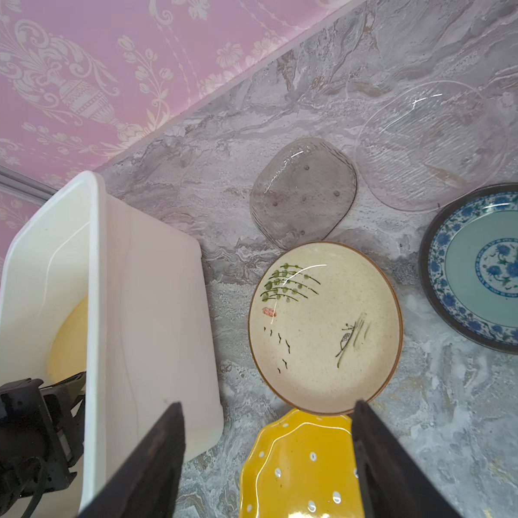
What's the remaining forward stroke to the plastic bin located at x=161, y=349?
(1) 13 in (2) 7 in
2

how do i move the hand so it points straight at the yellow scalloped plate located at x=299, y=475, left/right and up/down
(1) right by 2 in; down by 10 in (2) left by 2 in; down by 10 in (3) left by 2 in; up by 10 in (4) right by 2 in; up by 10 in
1

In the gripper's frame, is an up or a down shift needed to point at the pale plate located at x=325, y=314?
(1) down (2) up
1

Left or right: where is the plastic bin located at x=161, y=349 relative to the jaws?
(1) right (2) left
2

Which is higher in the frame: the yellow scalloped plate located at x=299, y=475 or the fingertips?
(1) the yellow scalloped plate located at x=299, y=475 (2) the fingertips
2

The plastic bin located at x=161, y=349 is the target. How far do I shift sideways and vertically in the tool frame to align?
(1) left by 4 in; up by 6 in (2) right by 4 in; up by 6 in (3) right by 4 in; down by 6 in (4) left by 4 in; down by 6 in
4

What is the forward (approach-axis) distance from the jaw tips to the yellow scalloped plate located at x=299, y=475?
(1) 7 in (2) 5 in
2

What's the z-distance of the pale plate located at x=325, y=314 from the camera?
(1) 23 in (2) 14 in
2

